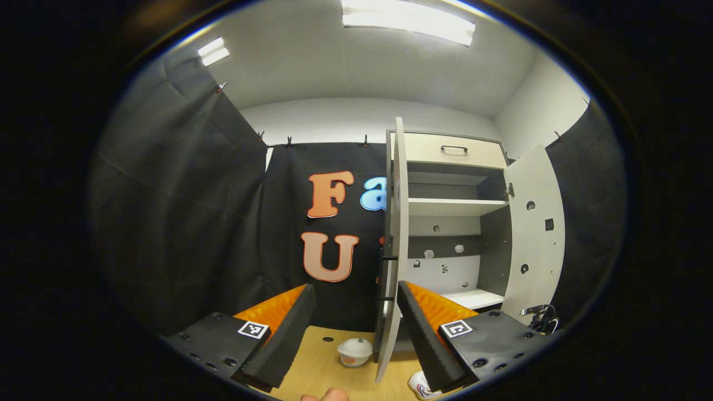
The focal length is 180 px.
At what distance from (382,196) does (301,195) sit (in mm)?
486

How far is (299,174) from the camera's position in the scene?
108.0 centimetres

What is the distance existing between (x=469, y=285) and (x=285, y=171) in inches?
51.77

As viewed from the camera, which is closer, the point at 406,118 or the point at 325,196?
the point at 325,196

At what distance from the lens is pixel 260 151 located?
3.467ft

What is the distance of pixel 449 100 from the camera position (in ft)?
6.07

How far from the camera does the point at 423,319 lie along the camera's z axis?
3.36 inches

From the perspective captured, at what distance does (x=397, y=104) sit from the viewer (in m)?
1.98

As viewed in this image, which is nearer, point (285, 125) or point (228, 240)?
point (228, 240)

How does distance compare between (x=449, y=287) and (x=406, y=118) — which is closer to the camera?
(x=449, y=287)

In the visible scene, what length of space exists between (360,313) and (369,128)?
6.438 feet

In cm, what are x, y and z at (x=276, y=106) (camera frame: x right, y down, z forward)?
(-112.8, -152.0, 199.7)

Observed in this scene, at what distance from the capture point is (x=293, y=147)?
3.765 ft

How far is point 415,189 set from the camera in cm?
80.6

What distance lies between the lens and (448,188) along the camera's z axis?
802 millimetres

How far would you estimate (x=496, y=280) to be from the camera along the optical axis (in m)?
0.52

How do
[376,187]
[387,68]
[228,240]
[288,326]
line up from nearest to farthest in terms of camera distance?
[288,326] < [228,240] < [376,187] < [387,68]

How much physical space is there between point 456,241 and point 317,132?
5.953 ft

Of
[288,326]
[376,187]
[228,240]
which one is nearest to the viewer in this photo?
[288,326]

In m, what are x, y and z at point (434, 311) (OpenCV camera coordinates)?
(0.054, 0.087, 0.093)

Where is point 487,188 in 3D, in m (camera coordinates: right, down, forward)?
(0.621, -0.070, 0.677)

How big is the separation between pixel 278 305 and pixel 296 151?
119.4 centimetres

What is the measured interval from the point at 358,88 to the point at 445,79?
1146mm
